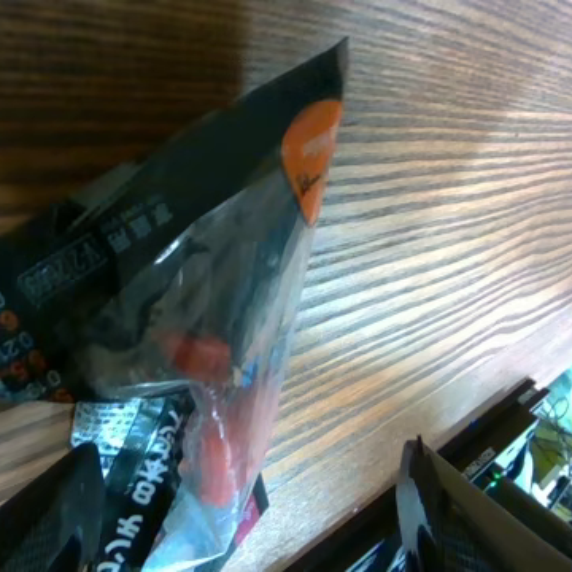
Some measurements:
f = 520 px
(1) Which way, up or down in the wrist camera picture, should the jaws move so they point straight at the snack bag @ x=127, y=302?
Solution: Up
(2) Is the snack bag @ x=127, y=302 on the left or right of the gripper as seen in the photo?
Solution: Left
